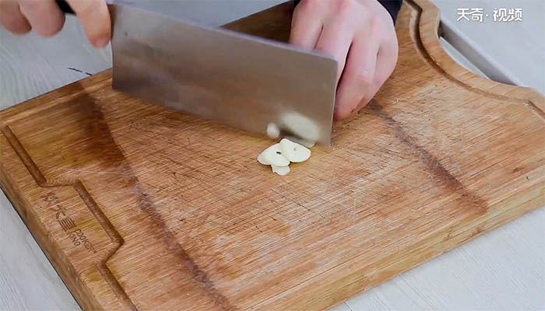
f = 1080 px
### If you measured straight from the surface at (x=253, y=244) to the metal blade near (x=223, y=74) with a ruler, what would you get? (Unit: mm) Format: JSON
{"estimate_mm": 148}

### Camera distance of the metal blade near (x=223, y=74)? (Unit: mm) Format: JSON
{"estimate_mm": 868}

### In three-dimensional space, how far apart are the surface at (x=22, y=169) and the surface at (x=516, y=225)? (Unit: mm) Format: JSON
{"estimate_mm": 398}

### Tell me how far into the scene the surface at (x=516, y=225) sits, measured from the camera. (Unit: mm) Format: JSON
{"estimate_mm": 866}

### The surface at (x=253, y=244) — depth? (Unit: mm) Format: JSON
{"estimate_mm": 809}

